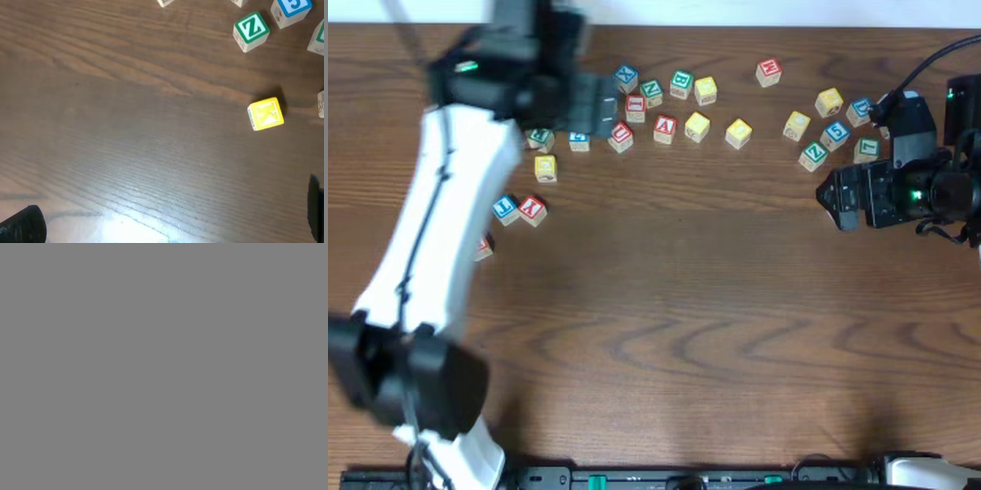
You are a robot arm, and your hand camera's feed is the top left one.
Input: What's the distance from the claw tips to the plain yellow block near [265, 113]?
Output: 9 in
